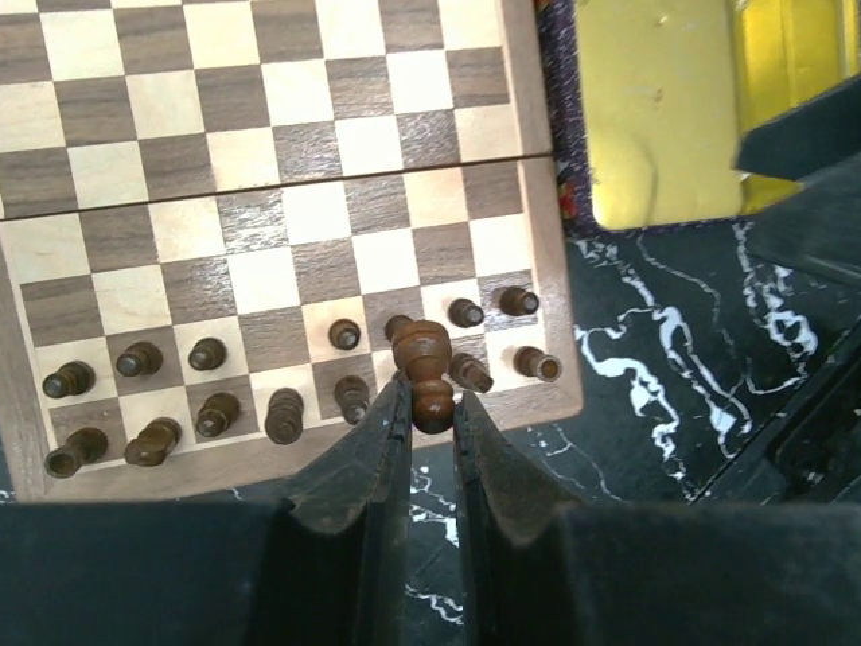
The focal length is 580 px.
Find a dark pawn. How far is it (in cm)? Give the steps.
Position in the image: (73, 380)
Endpoints: (41, 385), (93, 374)
Span in pixels = √((93 − 41)² + (385 − 374)²) = 53 px
Physical span ≈ 2.3 cm
Distance from the camera = focal length × physical span / span in pixels = 580 × 2.3 / 53 = 25.2 cm
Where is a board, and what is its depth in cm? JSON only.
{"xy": [260, 168], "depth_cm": 28.1}
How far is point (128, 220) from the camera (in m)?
0.271
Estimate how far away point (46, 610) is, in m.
0.030
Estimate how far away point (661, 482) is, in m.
0.371
